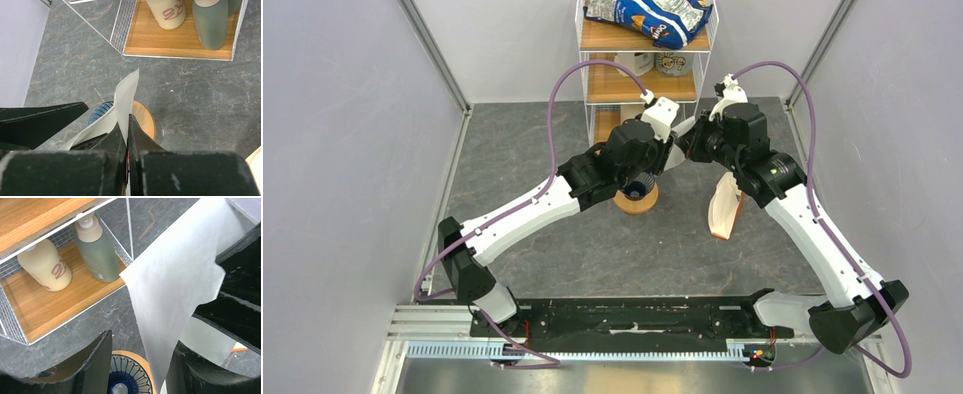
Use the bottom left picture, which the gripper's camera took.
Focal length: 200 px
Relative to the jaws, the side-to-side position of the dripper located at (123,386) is 2 centimetres left.
